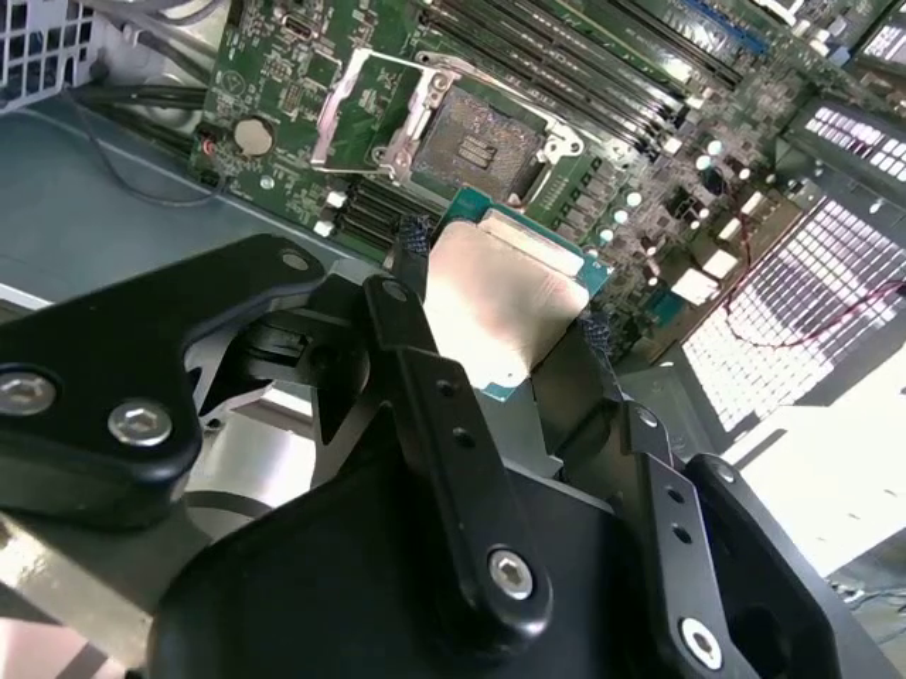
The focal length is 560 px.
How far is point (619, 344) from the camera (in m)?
0.387
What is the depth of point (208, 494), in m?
0.374
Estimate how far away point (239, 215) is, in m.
0.323
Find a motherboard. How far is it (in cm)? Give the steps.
Pixel: (620, 120)
Endpoints: (205, 179), (775, 179)
Span in pixels = 775 - 205 = 570 px
Real span: about 32.1 cm
Depth = focal length * real span / span in pixels = 560 * 32.1 / 570 = 31.5 cm
